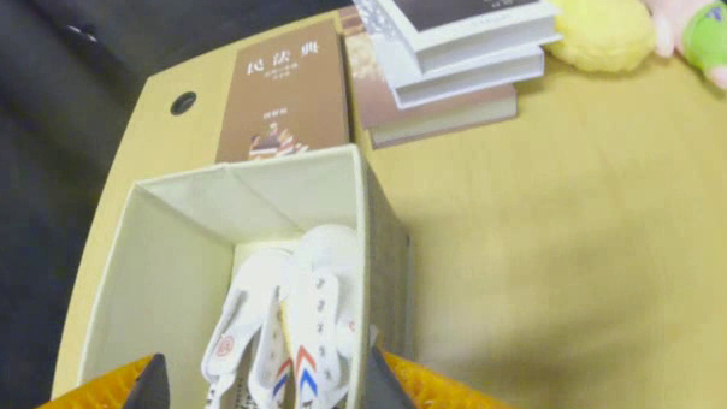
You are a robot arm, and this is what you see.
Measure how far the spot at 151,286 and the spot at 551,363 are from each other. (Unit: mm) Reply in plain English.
roughly 349 mm
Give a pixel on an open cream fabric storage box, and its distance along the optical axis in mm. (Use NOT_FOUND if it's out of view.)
170,270, 301 mm
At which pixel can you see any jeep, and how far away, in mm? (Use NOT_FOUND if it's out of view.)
NOT_FOUND
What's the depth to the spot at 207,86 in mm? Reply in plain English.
605 mm, roughly.
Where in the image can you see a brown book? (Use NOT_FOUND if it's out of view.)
284,90
